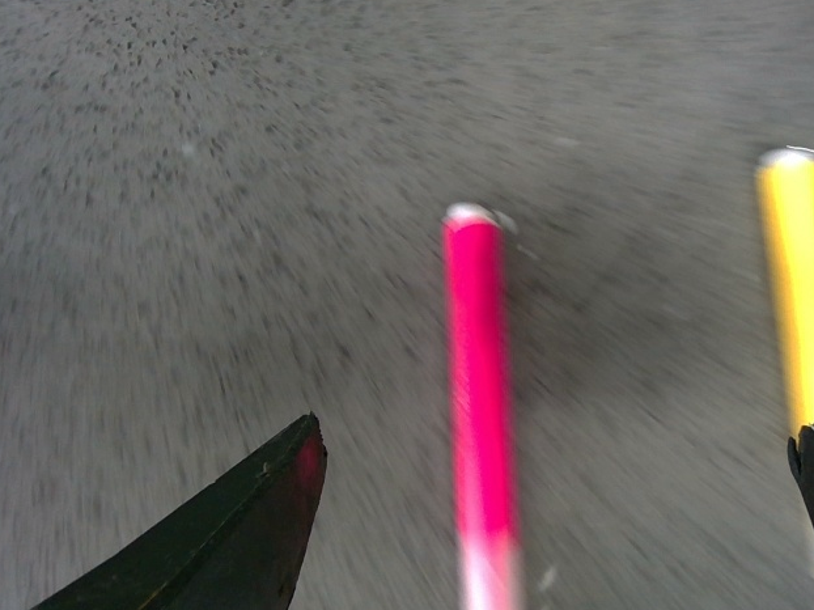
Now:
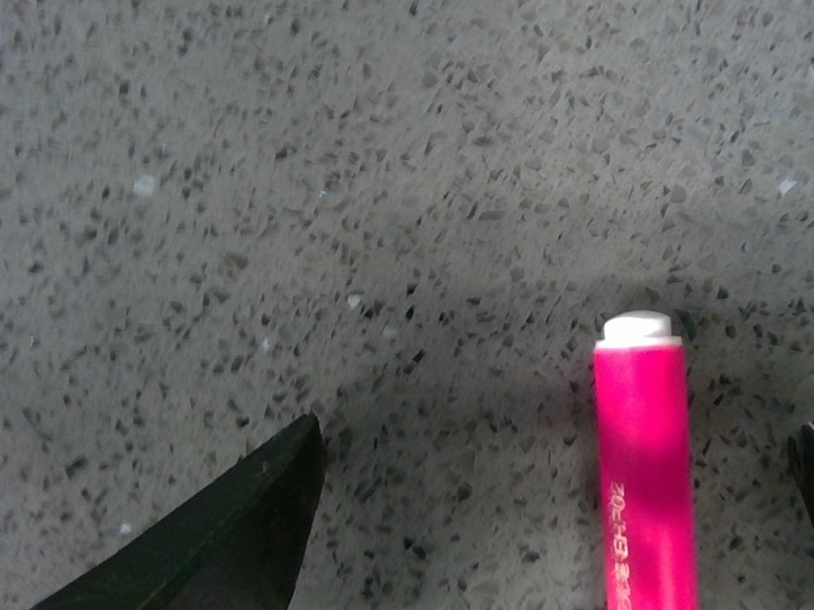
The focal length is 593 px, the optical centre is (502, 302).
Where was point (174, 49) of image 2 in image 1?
[207, 72]
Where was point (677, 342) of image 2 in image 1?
[500, 230]
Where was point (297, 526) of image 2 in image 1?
on the gripper
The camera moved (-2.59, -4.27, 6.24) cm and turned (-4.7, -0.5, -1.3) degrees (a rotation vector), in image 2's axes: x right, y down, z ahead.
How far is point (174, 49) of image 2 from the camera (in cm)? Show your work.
In image 1: (207, 72)
Lens distortion: too large to triangulate
Depth by eye: about 10.9 cm
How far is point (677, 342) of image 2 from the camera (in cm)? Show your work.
In image 1: (500, 230)
Lens distortion: too large to triangulate
Depth by eye: about 9.2 cm
